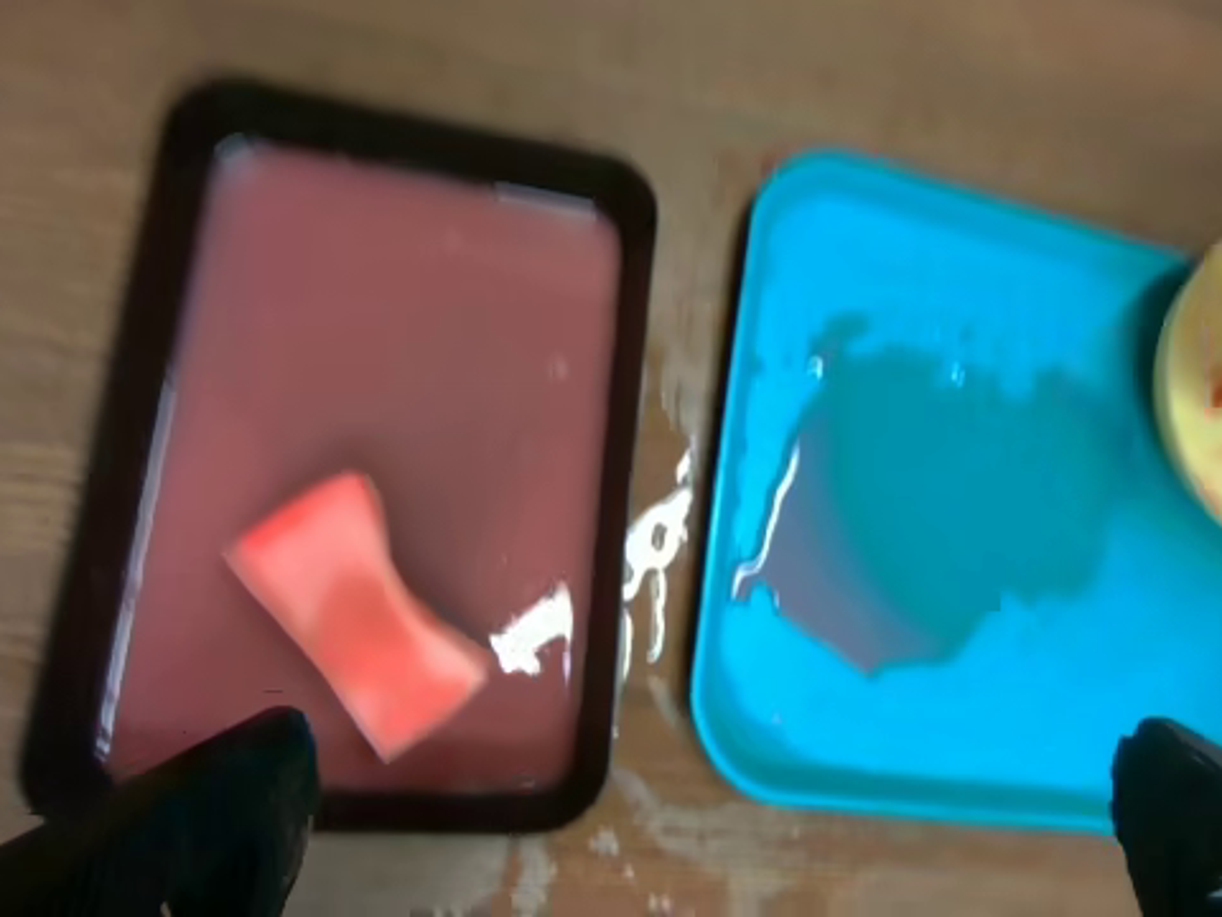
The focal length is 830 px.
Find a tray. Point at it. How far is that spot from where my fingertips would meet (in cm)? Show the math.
Where the fingertips would meet: pixel (710, 753), depth: about 9.5 cm
Tray: pixel (983, 597), depth: about 40.3 cm
Forward = object depth - fingertip depth = 40.3 - 9.5 = 30.8 cm
Right of the fingertips: about 13.0 cm
Down from the fingertips: about 3.3 cm
Distance = sqrt(forward^2 + right^2 + down^2) = sqrt(30.8^2 + 13.0^2 + 3.3^2) = 33.6 cm
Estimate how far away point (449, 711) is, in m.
0.31
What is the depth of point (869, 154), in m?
0.43
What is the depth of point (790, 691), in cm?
36.8
